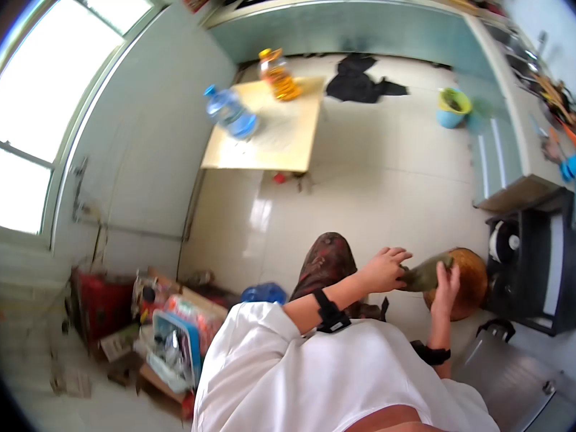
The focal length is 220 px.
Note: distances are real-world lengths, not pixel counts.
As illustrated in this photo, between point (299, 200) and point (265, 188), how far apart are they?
268 millimetres

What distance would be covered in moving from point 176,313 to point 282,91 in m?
1.295

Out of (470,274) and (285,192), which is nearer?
(470,274)

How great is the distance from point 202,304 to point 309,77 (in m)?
1.329

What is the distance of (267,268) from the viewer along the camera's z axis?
1417mm

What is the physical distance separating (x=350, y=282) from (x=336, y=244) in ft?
1.038

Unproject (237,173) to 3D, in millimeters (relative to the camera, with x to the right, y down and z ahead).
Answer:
(-425, -358, 1809)

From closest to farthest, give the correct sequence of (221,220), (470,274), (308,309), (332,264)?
(308,309) → (332,264) → (470,274) → (221,220)

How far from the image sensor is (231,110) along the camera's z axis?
3.502ft

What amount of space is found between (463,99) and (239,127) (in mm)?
1491

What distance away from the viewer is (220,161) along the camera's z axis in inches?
49.98

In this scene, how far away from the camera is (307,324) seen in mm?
366

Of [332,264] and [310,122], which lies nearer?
[332,264]

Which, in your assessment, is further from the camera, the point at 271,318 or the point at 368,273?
the point at 368,273

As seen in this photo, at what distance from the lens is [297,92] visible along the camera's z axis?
1166 mm

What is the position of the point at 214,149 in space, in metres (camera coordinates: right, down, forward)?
(-0.467, -0.418, 1.294)

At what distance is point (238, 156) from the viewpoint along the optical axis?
1.221 meters

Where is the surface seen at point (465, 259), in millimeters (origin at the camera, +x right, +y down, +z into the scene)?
(1022, 252, 958)

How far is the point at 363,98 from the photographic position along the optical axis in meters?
1.475

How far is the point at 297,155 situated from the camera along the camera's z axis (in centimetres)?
110.4

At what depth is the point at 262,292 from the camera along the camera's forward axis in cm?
125.8

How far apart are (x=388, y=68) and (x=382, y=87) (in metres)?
0.205

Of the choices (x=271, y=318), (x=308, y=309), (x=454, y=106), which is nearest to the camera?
(x=271, y=318)
